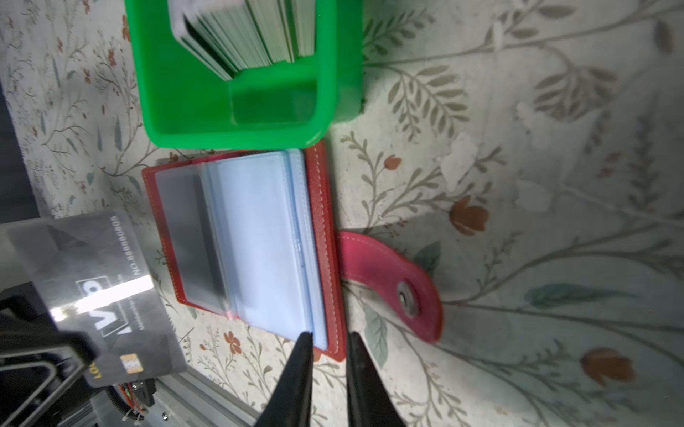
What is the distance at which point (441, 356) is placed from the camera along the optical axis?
0.325ft

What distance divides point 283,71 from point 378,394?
0.393 feet

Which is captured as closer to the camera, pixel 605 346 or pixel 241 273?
pixel 605 346

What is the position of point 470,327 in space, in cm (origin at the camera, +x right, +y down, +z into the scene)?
(5.3, 4.2, 9.1)

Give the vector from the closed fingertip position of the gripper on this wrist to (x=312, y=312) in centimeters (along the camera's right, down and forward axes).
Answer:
(-0.8, -0.1, 2.7)

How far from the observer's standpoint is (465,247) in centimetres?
8.7

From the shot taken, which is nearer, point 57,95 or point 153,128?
point 153,128

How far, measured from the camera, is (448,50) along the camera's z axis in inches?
3.09

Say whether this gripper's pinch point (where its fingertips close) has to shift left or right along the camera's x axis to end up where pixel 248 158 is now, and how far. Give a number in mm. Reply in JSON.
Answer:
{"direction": "left", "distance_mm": 40}

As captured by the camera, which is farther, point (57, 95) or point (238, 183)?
point (57, 95)

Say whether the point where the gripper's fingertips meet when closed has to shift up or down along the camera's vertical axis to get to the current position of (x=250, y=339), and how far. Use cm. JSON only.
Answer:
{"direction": "down", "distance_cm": 3.6}

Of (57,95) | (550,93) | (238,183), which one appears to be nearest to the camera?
(550,93)

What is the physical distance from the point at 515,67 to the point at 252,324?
6.65 inches

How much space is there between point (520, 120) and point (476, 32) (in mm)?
29

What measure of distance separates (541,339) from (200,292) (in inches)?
7.45

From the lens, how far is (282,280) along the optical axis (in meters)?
0.127

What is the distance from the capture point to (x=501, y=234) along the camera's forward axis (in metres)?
0.081

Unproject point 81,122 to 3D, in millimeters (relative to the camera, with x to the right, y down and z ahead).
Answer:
(-263, -85, 252)

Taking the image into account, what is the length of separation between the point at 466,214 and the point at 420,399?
0.082m

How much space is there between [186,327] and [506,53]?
273 mm

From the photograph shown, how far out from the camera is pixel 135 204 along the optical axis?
221mm

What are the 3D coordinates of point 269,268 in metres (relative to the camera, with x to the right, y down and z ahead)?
(-0.033, 0.030, 0.130)

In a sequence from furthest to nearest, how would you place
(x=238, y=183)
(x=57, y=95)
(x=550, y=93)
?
(x=57, y=95), (x=238, y=183), (x=550, y=93)

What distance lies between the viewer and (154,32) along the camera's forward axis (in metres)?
0.098

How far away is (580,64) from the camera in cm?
6.4

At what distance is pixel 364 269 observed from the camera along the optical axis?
0.106 metres

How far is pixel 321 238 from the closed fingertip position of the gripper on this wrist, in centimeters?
4.0
